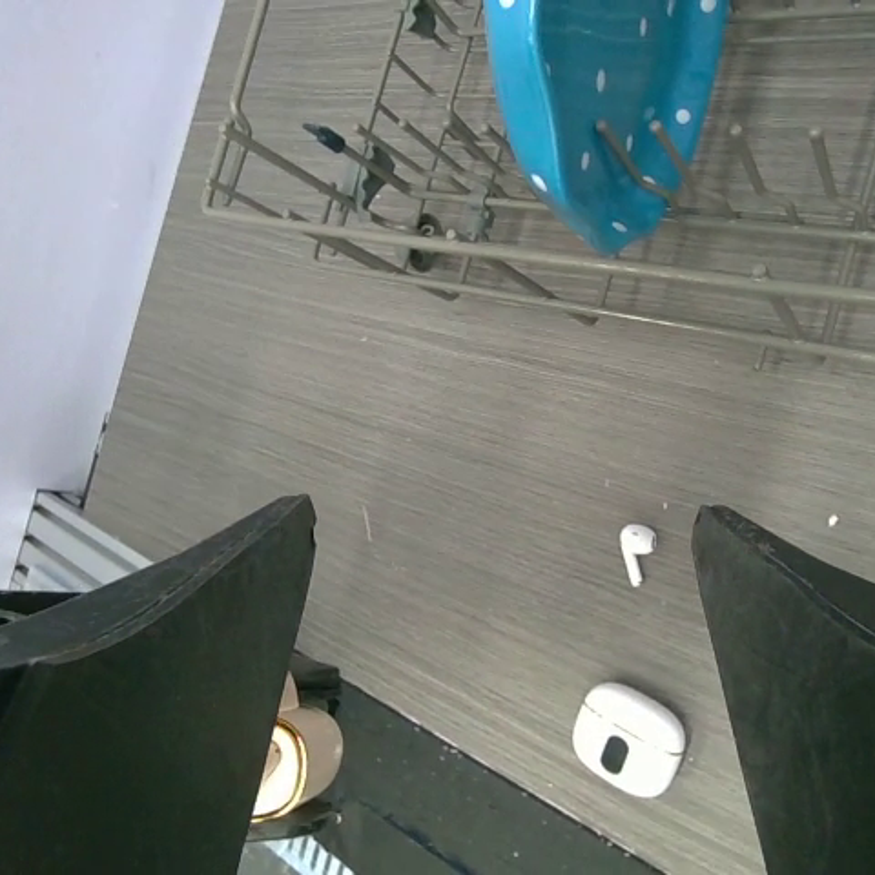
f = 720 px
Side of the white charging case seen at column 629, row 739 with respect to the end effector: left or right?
Right.

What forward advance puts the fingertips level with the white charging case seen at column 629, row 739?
2.4 centimeters.

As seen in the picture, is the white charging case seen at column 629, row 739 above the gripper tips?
No.

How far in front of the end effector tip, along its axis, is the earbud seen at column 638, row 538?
11.0 centimeters.

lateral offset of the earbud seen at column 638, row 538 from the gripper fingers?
6.6 centimeters right.

